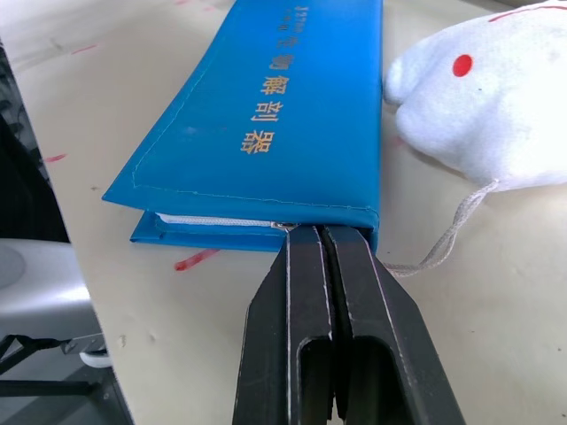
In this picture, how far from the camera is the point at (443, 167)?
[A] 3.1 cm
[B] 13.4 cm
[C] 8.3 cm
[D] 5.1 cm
B
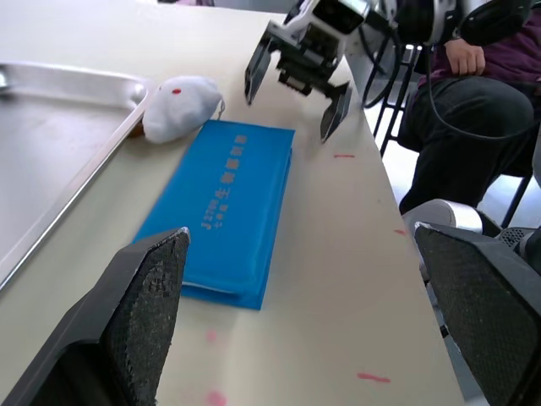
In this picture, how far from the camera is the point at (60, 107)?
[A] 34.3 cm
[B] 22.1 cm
A
